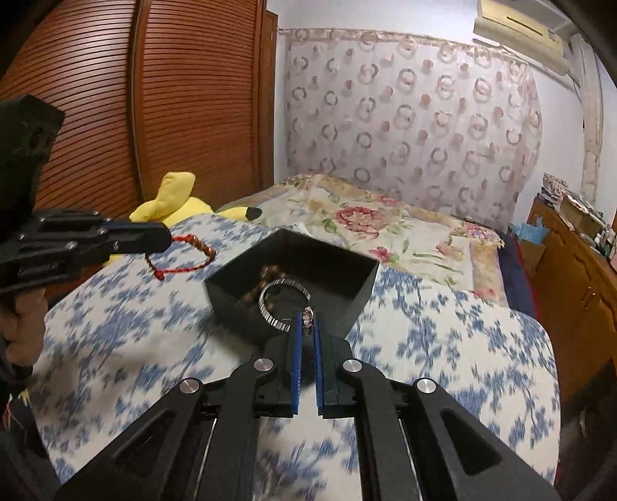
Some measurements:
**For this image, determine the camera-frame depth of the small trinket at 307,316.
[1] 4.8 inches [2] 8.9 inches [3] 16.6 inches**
[1]

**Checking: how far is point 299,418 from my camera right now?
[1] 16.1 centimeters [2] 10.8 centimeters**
[1]

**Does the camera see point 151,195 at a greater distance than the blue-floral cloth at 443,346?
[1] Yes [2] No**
[1]

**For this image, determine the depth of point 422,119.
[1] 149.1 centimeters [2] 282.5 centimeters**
[1]

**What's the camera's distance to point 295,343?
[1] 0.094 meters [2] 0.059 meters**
[1]

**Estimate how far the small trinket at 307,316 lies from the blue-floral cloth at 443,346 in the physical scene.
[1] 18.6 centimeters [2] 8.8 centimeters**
[1]

